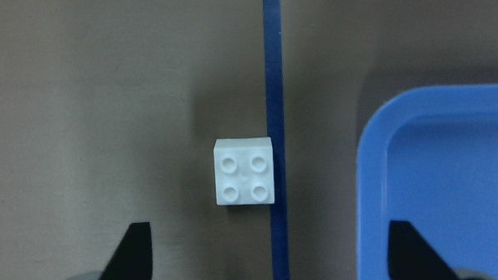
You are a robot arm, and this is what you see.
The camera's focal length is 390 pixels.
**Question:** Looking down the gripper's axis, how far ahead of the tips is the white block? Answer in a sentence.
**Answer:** The approach depth from the fingertips to the white block is about 53mm.

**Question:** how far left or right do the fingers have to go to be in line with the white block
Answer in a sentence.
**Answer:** Compared with the fingertips, the white block sits off to the side by 12mm left.

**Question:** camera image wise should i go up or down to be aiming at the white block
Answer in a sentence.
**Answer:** Per the wrist feed, pointing the jaws at the white block needs a move up.

